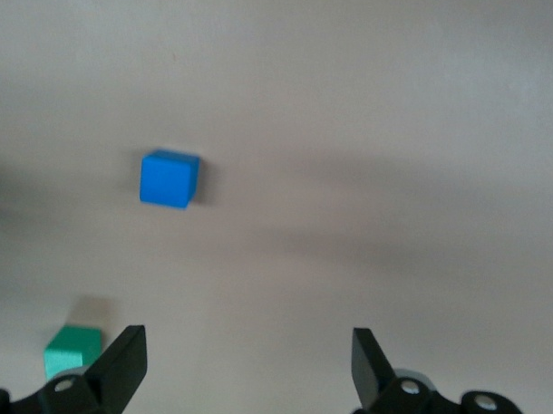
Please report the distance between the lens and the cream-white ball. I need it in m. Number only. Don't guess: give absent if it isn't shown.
absent

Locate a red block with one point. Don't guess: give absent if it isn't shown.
absent

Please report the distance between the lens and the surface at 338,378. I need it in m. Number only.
0.525

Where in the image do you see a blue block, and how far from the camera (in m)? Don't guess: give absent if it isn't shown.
169,178, 0.357 m

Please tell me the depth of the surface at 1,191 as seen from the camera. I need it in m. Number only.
0.409

